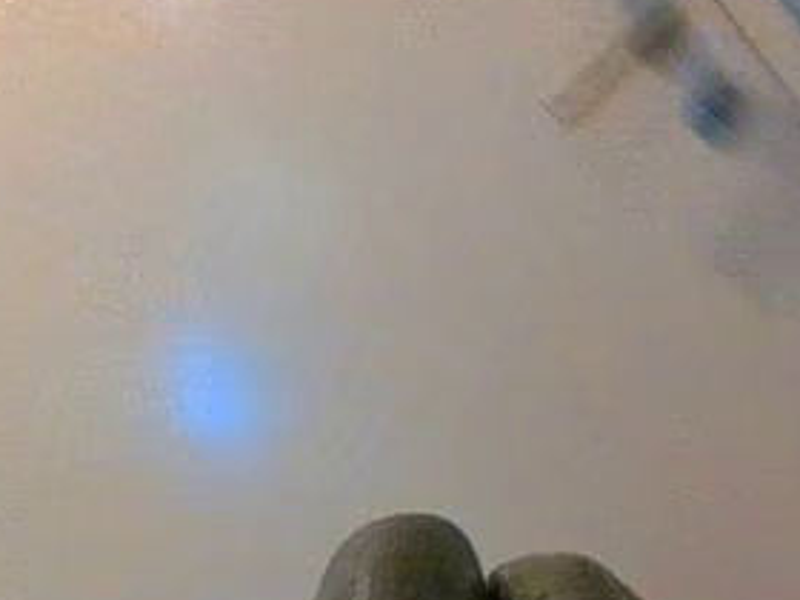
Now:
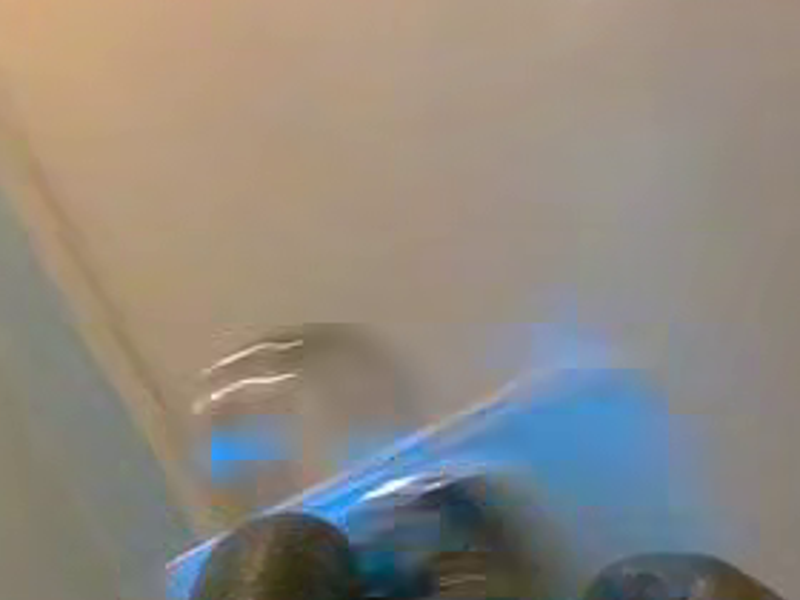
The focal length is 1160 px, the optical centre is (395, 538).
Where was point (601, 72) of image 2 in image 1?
[148, 79]
